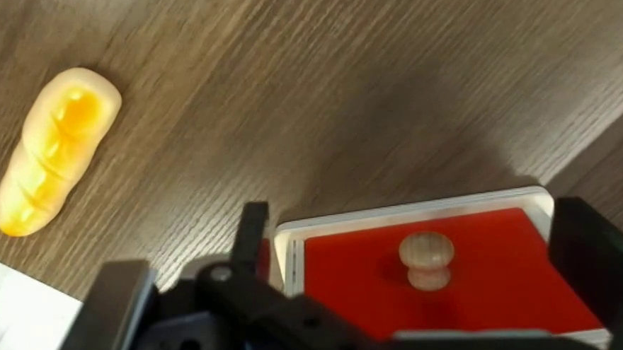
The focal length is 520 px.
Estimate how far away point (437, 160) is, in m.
0.267
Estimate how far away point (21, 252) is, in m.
0.293
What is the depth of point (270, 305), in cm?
10.0
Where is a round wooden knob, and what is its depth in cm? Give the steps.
Location: (427, 248)
Opposite edges: (426, 232), (426, 290)
Apparent size = 290 - 232 = 58 px
Actual size ≈ 2.6 cm
Distance from the camera = focal length × actual size / apparent size = 520 × 2.6 / 58 = 23.3 cm
